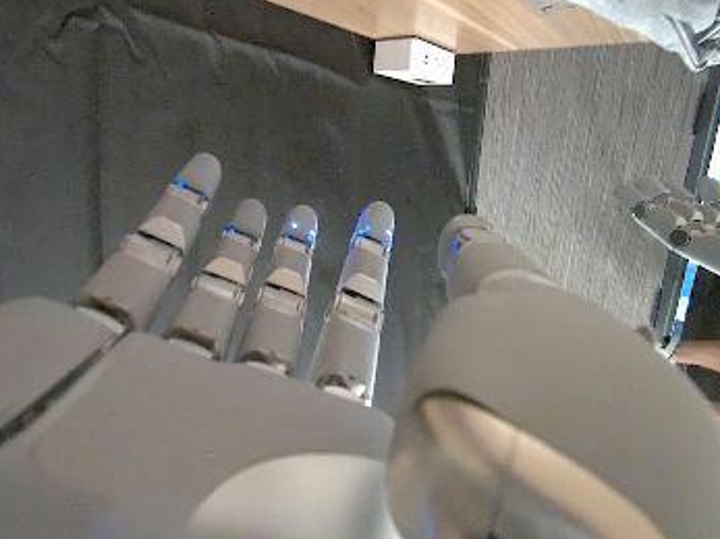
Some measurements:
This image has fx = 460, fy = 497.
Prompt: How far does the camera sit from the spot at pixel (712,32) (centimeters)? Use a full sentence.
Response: From where the picture was taken, the spot at pixel (712,32) is about 41.0 centimeters away.

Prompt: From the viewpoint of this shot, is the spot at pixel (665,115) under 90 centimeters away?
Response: no

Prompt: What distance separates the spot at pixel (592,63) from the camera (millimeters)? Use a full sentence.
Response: The camera sees the spot at pixel (592,63) at a depth of 1965 millimeters.

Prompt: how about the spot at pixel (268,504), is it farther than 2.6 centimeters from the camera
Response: yes

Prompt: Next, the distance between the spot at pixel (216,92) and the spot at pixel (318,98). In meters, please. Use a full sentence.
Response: The vector from the spot at pixel (216,92) to the spot at pixel (318,98) has a length of 0.176 meters.

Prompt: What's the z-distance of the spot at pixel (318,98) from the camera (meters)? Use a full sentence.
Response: The spot at pixel (318,98) appears at a camera distance of 0.647 meters.

